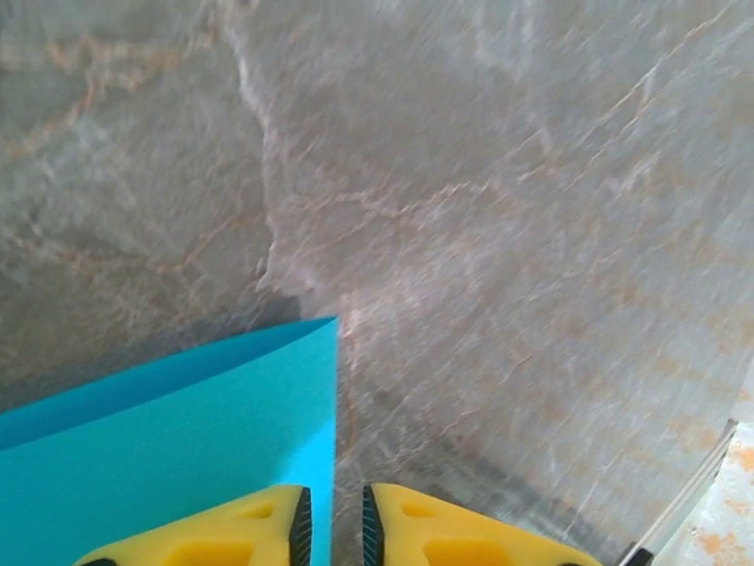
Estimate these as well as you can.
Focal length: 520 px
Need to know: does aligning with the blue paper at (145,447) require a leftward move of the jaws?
Yes

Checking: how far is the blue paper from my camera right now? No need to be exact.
3 in

